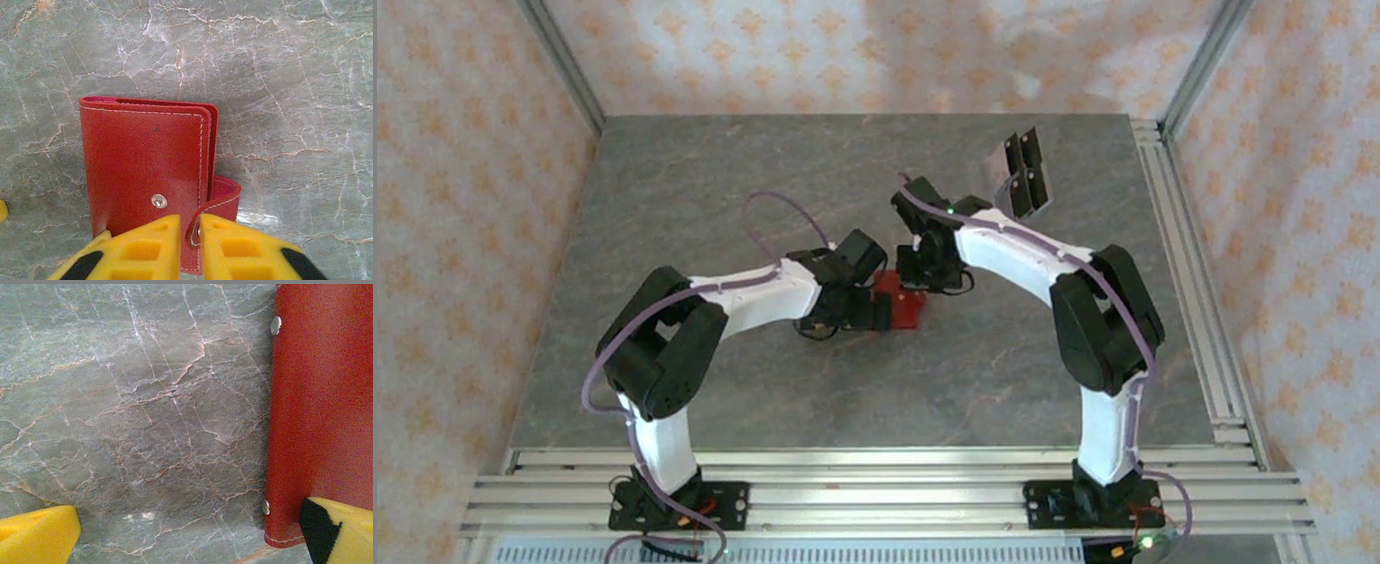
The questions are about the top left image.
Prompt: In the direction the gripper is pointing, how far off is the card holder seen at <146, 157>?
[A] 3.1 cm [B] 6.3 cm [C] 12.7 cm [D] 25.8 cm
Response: A

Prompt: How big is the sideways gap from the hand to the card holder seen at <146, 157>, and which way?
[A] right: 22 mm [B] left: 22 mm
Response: B

